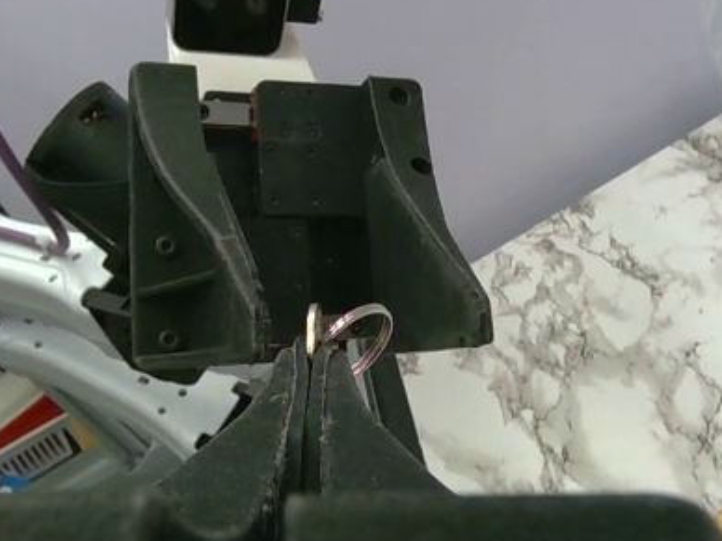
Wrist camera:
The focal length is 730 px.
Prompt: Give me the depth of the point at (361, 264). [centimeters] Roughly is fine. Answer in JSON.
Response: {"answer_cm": 27}

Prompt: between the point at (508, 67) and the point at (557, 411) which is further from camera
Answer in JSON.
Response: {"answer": "point at (508, 67)"}

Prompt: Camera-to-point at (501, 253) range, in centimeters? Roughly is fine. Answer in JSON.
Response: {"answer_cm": 74}

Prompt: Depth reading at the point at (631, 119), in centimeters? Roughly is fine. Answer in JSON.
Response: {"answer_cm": 74}

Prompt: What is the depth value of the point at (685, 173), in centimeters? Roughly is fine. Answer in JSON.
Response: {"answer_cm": 67}

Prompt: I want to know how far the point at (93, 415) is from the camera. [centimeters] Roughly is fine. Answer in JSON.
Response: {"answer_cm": 78}

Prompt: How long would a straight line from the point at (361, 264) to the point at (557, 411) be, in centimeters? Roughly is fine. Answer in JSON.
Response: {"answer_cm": 33}

